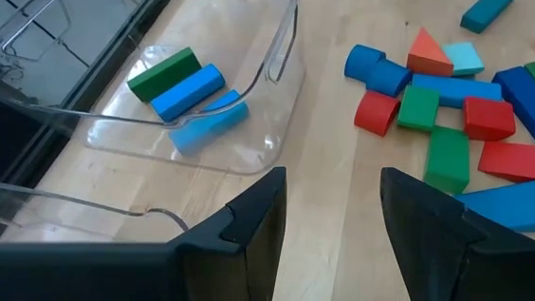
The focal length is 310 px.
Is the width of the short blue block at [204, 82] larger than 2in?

no

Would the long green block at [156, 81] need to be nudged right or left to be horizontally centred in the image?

right

